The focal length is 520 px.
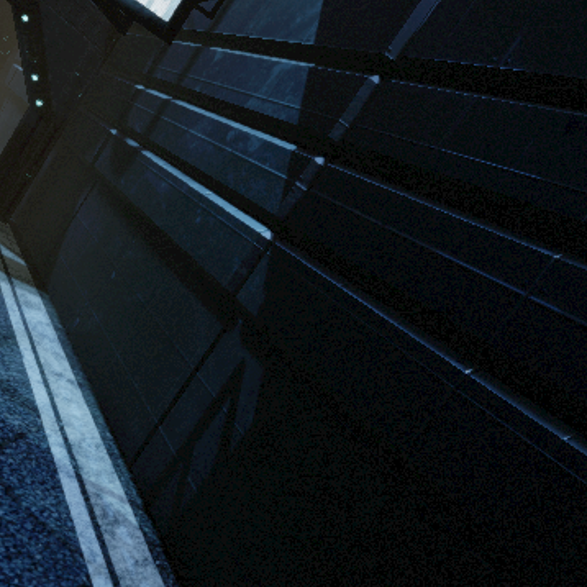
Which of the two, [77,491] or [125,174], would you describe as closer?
[77,491]

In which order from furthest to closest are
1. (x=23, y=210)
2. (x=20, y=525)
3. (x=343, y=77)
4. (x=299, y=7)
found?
(x=23, y=210) → (x=299, y=7) → (x=343, y=77) → (x=20, y=525)

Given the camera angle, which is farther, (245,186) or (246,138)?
(246,138)

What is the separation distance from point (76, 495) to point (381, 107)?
4676mm

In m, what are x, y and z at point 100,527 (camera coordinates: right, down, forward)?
(-1.77, 2.15, 4.59)

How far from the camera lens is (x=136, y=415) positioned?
6.10m

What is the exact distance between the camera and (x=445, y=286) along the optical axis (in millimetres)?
3824

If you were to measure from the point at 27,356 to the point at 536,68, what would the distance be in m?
6.47

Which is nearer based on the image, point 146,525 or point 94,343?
point 146,525

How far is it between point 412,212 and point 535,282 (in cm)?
129

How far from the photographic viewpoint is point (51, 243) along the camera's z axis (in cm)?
1062

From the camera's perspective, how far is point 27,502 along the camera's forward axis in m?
4.33

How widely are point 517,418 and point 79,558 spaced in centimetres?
356

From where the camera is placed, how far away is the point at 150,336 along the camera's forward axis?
6676mm

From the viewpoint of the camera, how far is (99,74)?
12.4 m

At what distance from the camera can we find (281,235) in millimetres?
5788

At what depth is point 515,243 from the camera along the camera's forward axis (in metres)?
3.61

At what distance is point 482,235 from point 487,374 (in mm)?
1042

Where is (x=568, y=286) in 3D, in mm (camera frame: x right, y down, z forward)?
(1694, -26, 3223)

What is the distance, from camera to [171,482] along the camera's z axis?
5158 mm

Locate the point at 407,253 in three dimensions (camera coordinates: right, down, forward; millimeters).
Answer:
(903, -286, 4204)

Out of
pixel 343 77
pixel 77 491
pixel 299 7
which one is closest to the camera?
pixel 77 491

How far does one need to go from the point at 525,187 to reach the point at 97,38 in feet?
36.4
